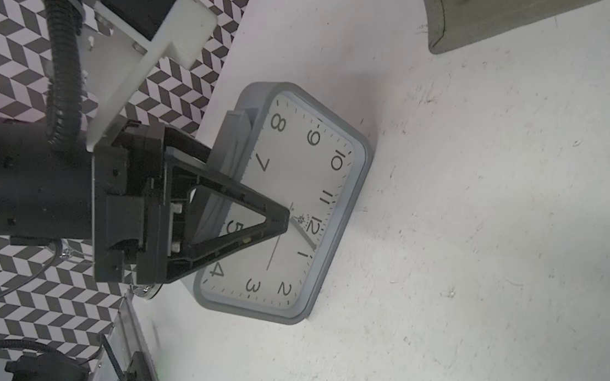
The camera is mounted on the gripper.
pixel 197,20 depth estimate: 7.8 in
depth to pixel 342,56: 14.4 in
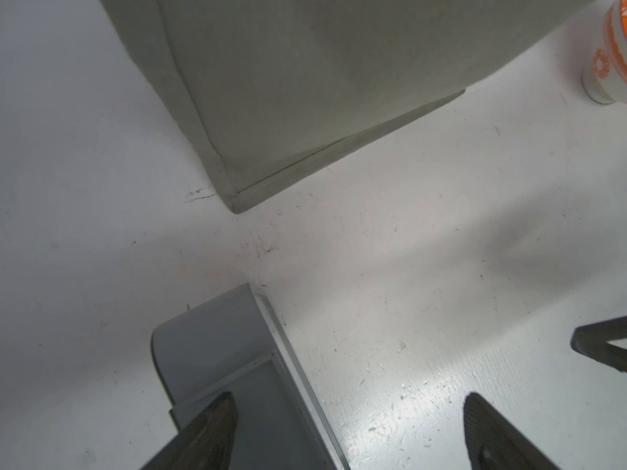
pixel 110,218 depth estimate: 7.9 in
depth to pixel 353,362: 8.1 in
